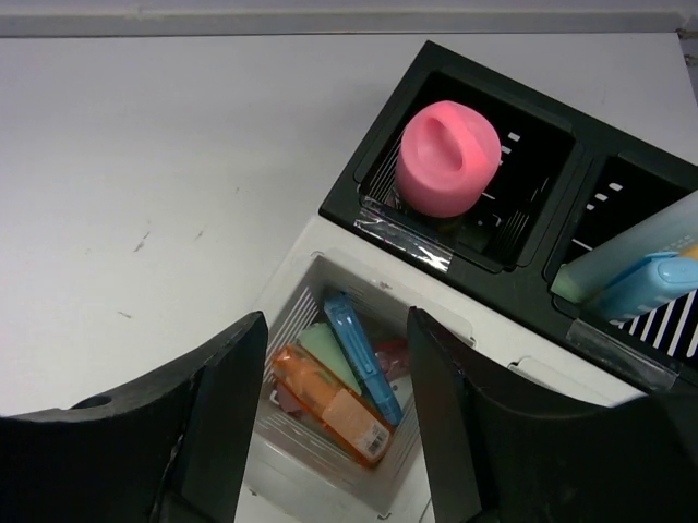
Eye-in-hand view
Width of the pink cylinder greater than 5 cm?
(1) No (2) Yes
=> 1
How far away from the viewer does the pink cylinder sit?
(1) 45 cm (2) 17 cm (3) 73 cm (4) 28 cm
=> 2
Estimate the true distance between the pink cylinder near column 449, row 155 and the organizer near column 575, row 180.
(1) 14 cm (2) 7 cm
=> 2
